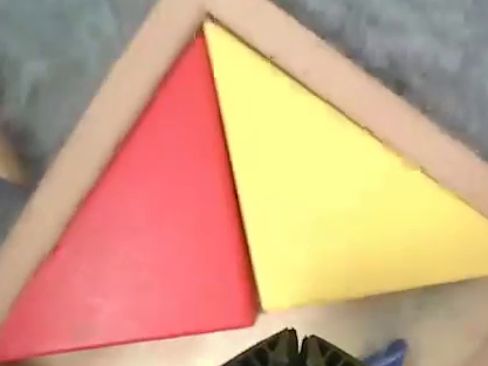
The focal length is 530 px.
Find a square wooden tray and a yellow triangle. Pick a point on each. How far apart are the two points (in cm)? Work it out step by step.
Square wooden tray: at (475, 333), depth ≈ 14.1 cm
Yellow triangle: at (345, 222), depth ≈ 12.8 cm
Gap across the image ≈ 4.5 cm
Depth gap = 14.1 - 12.8 = 1.3 cm
Total distance = √(gap across the image² + depth gap²) = √(4.5² + 1.3²) = 4.7 cm
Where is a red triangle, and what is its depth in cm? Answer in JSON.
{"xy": [148, 263], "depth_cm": 13.0}
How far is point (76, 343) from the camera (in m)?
0.13
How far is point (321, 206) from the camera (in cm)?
12.7
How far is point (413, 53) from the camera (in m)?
0.13
